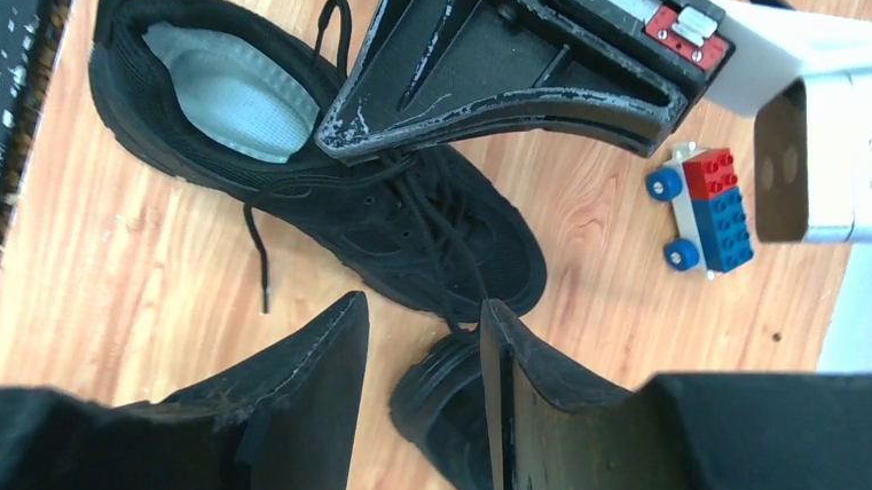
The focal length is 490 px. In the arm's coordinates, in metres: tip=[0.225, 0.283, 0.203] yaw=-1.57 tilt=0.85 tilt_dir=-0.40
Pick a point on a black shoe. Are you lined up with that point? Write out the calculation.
Black shoe: at (215, 89)
Going straight down, the gripper lands at: (336, 257)
Error right in the picture: about -0.056 m
Error up in the picture: about 0.084 m
Picture right, in the arm's axes = (cos(yaw), sin(yaw)) = (cos(-1.57), sin(-1.57)) = (0.001, -1.000)
Picture up, in the arm's axes = (-sin(yaw), cos(yaw)) = (1.000, 0.001)
Move = error right * picture right + error up * picture up = -0.056 * (0.001, -1.000) + 0.084 * (1.000, 0.001) = (0.084, 0.056) m
Goal = tip + move = (0.225, 0.283) + (0.084, 0.056) = (0.309, 0.339) m
Length of the move = sqrt(0.084^2 + 0.056^2) = 0.101 m
Lined up (within 0.02 m)? 0.101 >= 0.02, so no
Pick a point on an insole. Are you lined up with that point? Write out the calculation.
Insole: at (249, 107)
Going straight down, the gripper lands at: (336, 257)
Error right in the picture: about -0.042 m
Error up in the picture: about 0.077 m
Picture right, in the arm's axes = (cos(yaw), sin(yaw)) = (cos(-1.57), sin(-1.57)) = (0.001, -1.000)
Picture up, in the arm's axes = (-sin(yaw), cos(yaw)) = (1.000, 0.001)
Move = error right * picture right + error up * picture up = -0.042 * (0.001, -1.000) + 0.077 * (1.000, 0.001) = (0.077, 0.042) m
Goal = tip + move = (0.225, 0.283) + (0.077, 0.042) = (0.302, 0.325) m
Length of the move = sqrt(0.077^2 + 0.042^2) = 0.088 m
Lined up (within 0.02 m)? 0.088 >= 0.02, so no
